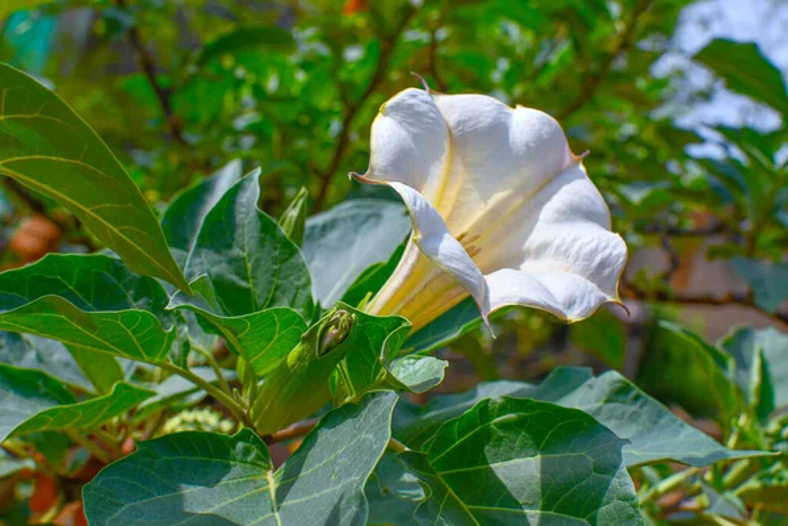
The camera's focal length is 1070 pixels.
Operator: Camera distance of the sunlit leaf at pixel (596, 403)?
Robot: 38.5cm
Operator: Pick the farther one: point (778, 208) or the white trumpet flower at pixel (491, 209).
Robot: point (778, 208)
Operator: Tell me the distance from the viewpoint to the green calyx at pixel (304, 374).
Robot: 33.9cm
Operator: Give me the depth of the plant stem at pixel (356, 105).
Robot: 60.4cm
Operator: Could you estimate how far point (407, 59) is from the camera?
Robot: 67.5cm
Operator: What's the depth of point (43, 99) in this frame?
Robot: 29.4cm
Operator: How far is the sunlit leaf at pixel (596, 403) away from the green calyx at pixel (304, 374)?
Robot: 11.3cm
